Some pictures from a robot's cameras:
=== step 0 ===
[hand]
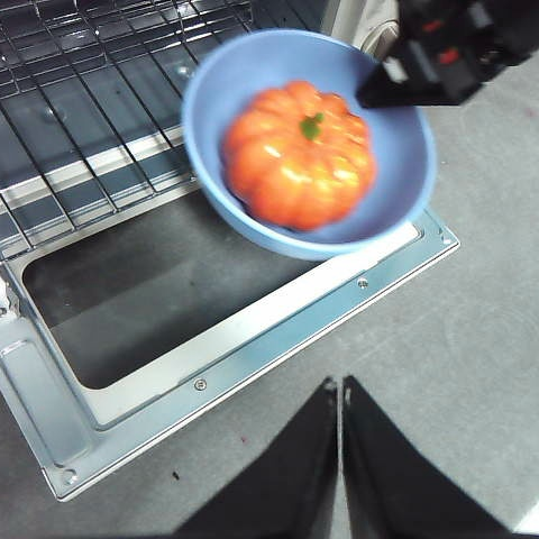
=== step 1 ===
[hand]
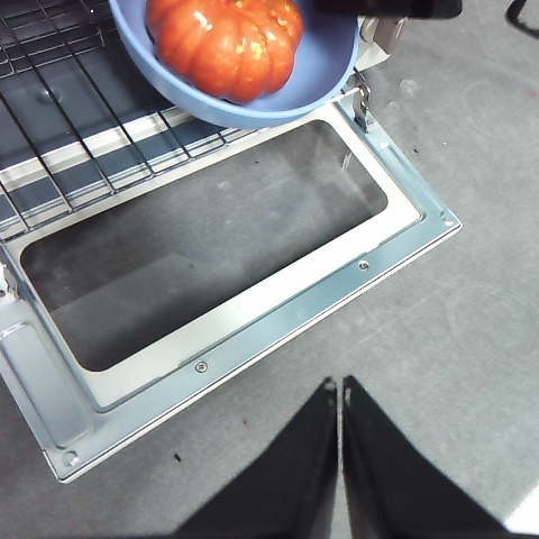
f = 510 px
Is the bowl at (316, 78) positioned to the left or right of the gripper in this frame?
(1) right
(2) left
2
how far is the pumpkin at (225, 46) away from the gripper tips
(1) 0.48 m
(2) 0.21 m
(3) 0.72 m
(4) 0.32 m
2
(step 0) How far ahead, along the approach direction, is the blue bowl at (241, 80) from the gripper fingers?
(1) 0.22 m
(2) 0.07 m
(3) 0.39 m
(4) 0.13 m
1
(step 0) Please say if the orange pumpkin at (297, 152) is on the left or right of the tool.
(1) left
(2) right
1
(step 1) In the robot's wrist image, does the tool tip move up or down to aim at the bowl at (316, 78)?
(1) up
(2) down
1
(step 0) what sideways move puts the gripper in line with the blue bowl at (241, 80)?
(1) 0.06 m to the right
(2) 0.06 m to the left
2
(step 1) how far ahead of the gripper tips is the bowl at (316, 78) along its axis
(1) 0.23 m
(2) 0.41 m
1
